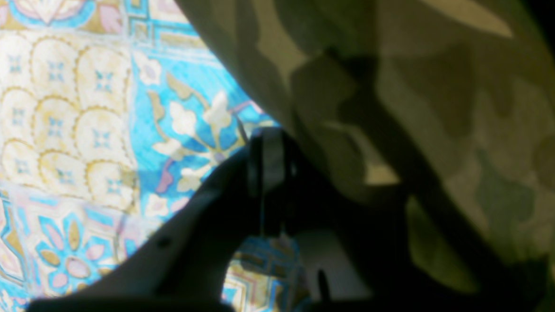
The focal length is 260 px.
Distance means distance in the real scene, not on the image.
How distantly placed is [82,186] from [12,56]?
0.202ft

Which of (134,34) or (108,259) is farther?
(108,259)

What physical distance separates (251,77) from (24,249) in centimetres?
15.7

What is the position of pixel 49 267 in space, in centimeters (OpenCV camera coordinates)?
(-12.6, 6.2, 13.7)

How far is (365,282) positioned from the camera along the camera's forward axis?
55mm

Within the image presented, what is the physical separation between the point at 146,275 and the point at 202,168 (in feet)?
0.202

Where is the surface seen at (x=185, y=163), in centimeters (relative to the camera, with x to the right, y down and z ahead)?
(-4.0, 0.3, 11.2)

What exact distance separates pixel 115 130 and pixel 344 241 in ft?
0.342

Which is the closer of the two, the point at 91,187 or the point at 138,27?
the point at 138,27

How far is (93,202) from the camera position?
0.402ft

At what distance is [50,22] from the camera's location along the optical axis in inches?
3.96

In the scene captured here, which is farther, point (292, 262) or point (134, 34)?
point (292, 262)

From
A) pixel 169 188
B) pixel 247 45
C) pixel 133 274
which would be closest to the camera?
pixel 133 274

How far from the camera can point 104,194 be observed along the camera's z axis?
0.395ft

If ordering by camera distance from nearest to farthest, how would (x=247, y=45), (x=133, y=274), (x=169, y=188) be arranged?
(x=133, y=274) < (x=247, y=45) < (x=169, y=188)

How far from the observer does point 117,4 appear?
0.096 meters

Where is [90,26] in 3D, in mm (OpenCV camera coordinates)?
(-73, -51, 100)

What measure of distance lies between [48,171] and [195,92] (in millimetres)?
85

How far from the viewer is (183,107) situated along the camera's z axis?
10.5 cm

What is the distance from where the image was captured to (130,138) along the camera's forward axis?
111mm

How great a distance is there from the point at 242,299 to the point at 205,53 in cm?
11.7

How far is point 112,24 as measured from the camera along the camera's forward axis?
3.88 inches

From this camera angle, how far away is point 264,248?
119mm
